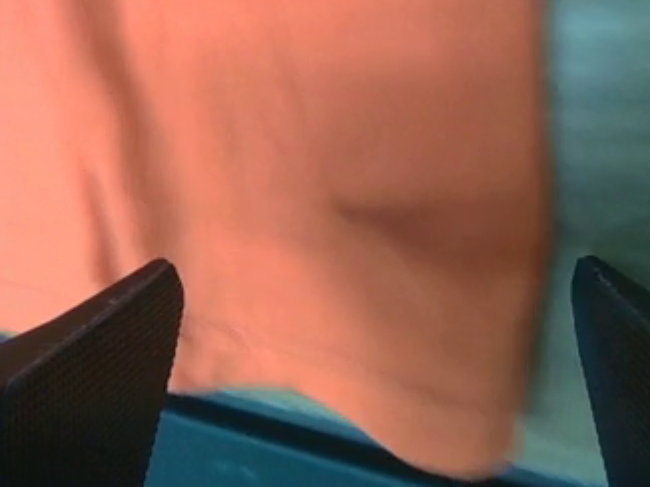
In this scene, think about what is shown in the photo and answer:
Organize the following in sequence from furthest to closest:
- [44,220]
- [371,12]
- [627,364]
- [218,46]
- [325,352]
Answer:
[44,220] > [325,352] > [218,46] > [371,12] > [627,364]

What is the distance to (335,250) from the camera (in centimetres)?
17.3

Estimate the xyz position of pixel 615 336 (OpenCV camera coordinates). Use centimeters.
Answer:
(4.6, 1.5, 12.1)

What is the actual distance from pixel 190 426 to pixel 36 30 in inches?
5.08

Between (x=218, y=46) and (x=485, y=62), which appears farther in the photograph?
(x=218, y=46)

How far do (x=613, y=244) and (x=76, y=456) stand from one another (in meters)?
0.097

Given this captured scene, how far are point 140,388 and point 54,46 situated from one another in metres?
0.090

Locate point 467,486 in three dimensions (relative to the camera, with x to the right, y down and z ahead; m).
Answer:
(0.037, 0.062, 0.205)

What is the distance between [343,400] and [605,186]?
0.281 feet

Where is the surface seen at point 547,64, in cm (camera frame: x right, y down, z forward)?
(3.9, -3.1, 13.2)

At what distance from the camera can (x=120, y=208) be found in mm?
194

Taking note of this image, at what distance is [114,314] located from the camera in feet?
0.403

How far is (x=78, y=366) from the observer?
11.0 centimetres

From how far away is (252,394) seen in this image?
0.751 feet

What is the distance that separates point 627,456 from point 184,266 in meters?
0.115

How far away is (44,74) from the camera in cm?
19.0

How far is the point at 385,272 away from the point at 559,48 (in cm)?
6.1

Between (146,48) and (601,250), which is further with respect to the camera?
(146,48)

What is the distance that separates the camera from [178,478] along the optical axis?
273mm

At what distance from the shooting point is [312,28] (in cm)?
14.9

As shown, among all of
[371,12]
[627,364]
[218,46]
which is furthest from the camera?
[218,46]

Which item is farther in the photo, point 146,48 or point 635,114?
point 146,48

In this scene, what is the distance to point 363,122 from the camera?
0.153m
